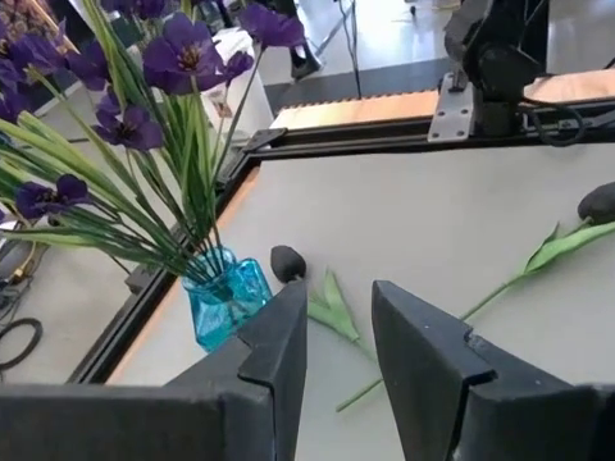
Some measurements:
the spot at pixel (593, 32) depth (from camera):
91.6 in
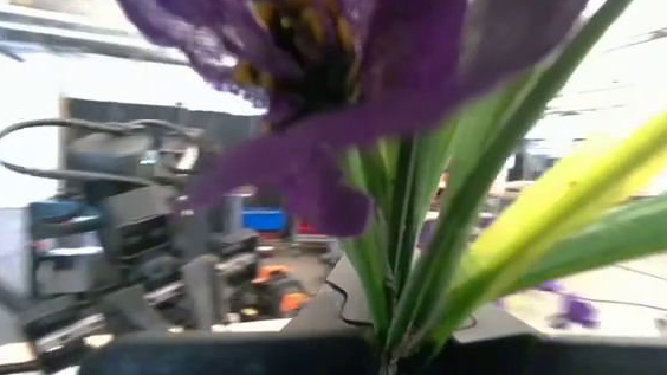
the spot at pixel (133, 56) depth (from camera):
162.3 in
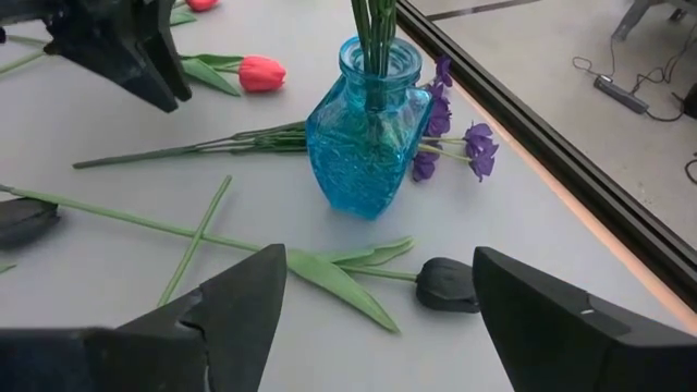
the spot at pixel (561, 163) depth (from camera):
12.3 in
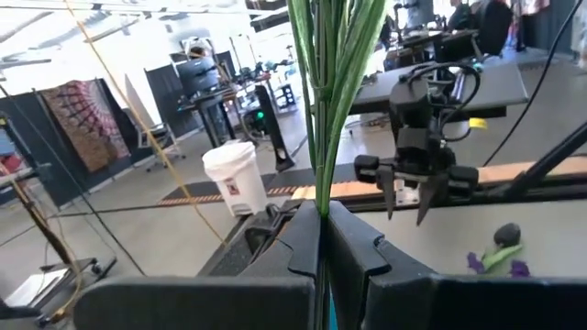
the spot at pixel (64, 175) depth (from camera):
162.7 in
